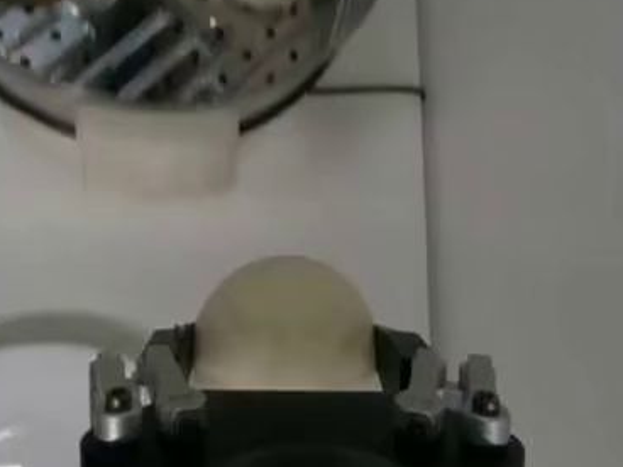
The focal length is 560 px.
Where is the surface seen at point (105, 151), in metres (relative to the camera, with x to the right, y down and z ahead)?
(-0.108, -0.043, 0.284)

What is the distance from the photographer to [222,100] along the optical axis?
35.6 centimetres

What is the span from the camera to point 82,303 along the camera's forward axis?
44.4 centimetres

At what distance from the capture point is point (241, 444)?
14.5cm

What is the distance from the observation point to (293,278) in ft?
0.744

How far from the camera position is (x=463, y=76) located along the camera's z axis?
0.547m

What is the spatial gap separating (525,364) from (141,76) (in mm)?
351

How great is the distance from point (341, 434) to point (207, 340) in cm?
8.2

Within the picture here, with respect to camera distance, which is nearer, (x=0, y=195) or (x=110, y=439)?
(x=110, y=439)

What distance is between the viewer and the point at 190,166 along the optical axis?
0.983ft

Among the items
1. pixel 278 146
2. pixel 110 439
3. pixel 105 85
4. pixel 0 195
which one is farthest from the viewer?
pixel 278 146

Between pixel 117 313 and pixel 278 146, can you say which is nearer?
pixel 117 313

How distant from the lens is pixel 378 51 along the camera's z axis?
1.910ft

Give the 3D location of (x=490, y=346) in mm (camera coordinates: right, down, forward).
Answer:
(146, 92, 483)

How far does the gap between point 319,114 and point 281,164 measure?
6.7cm

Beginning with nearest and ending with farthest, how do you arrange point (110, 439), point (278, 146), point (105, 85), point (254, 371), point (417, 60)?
point (110, 439) < point (254, 371) < point (105, 85) < point (278, 146) < point (417, 60)

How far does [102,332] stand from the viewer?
0.446 meters

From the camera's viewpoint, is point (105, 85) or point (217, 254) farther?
point (217, 254)

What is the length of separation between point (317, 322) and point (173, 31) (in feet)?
0.760

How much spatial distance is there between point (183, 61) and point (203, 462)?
277mm

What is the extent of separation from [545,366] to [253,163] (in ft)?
0.949

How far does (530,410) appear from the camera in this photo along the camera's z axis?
44.0 cm

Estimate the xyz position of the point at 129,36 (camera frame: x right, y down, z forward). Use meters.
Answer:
(-0.116, -0.126, 0.343)
